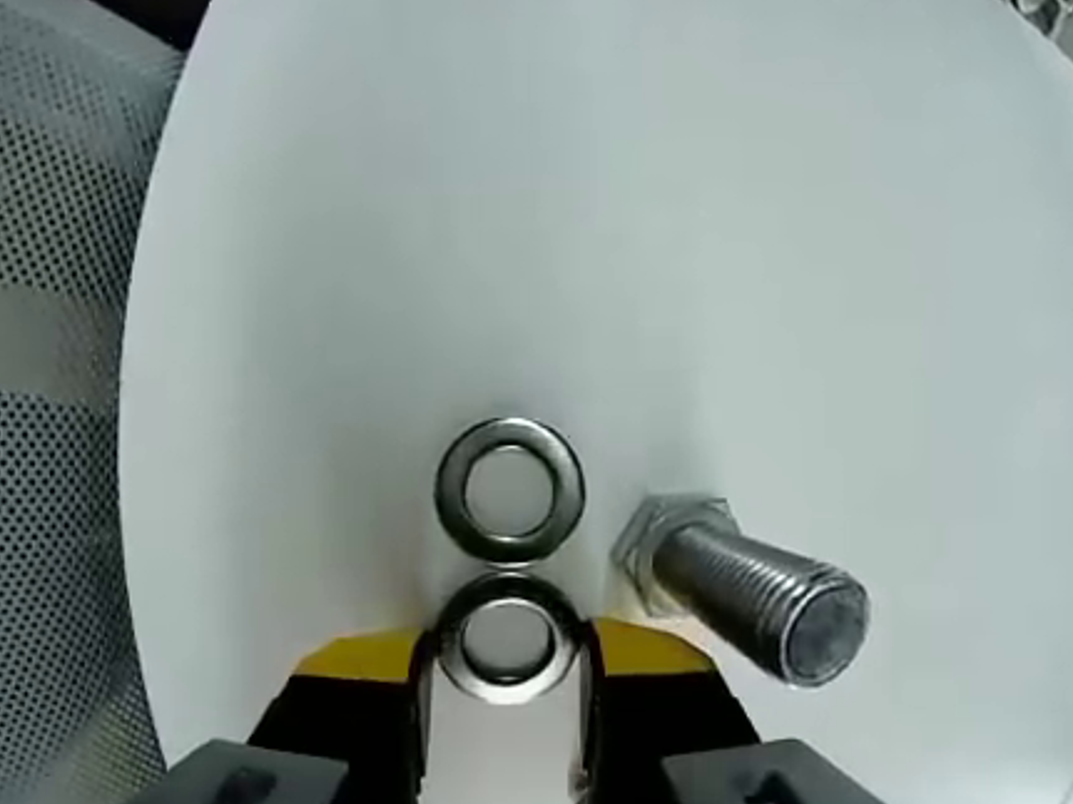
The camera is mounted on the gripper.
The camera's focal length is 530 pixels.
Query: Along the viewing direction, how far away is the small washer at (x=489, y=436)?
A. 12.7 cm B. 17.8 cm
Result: A
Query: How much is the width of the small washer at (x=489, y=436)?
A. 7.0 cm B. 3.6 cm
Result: B
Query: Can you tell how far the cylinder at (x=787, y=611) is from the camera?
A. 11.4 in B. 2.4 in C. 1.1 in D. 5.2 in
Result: B
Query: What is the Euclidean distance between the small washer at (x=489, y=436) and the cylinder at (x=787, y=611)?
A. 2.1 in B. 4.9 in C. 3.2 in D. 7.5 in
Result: C
